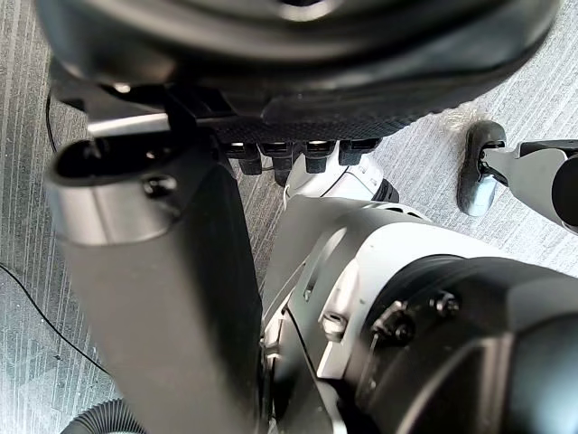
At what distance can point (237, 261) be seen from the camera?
0.063m

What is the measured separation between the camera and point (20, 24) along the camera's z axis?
0.528 meters

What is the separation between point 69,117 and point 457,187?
0.858 meters

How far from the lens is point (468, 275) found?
0.214 ft

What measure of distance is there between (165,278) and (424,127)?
619mm

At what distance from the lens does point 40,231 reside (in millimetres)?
686

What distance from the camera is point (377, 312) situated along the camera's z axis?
7.7 centimetres

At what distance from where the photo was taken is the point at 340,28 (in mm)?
41

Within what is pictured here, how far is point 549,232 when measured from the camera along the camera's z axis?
61.7 centimetres

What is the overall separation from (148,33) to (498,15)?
52 mm

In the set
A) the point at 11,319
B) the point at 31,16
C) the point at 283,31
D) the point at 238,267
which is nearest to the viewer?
the point at 283,31

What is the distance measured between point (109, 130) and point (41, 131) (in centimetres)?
78.5

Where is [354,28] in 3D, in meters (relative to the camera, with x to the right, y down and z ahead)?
(0.009, -0.029, 0.041)

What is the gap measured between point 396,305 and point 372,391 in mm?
23

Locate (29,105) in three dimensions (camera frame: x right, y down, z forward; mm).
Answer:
(-578, -250, 581)

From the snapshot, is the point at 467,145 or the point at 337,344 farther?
the point at 467,145

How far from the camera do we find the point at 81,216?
1.55 inches

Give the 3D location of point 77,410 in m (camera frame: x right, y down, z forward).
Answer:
(-0.741, 0.651, 0.909)

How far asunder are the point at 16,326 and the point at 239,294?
1150 millimetres

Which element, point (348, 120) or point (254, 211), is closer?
point (348, 120)

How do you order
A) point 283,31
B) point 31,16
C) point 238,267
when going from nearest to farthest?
1. point 283,31
2. point 238,267
3. point 31,16

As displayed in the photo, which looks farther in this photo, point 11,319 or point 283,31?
point 11,319

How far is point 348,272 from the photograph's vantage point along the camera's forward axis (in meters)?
0.091
